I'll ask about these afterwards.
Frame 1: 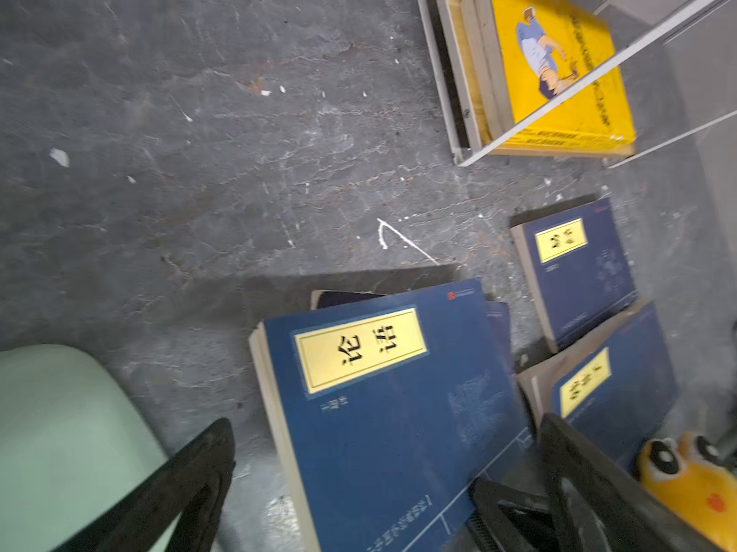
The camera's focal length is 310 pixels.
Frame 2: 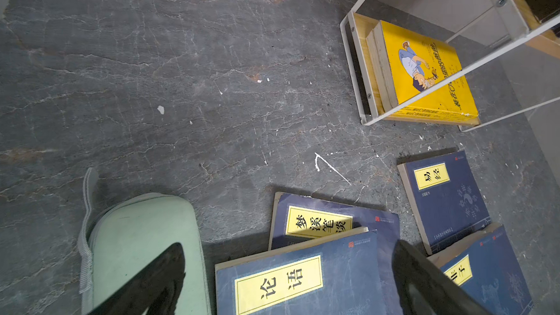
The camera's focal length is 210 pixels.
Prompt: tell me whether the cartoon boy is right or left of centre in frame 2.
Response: right

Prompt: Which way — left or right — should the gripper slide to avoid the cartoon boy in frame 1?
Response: left

